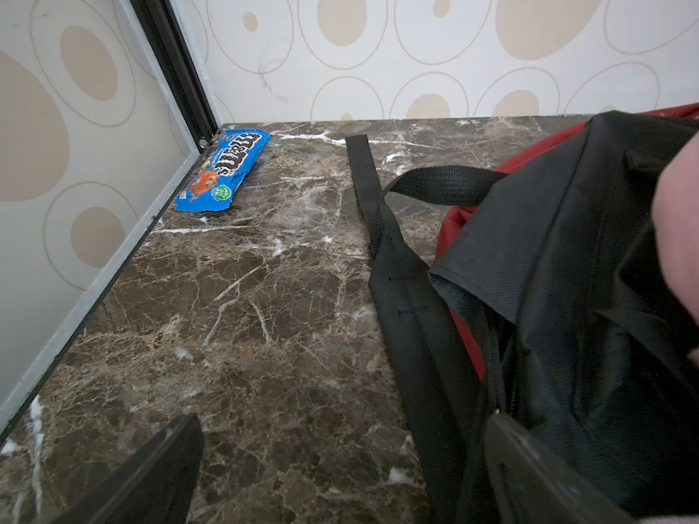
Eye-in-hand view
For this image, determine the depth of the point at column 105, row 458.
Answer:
161 millimeters.
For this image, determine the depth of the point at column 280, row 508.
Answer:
143 millimeters.
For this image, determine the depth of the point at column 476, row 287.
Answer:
137 millimeters.
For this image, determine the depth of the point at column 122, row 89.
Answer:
312 millimeters.
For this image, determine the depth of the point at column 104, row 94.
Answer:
293 millimeters.
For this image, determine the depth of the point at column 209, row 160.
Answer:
307 millimeters.
